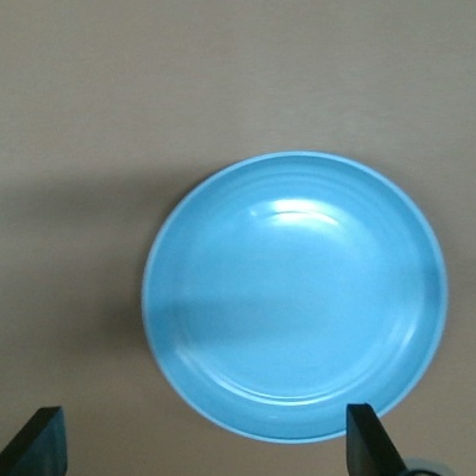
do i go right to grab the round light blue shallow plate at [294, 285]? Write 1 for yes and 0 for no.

1

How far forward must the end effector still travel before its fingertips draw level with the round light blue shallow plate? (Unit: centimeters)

16.6 centimetres

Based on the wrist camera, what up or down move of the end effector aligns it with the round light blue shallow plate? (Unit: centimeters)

up by 0.8 centimetres

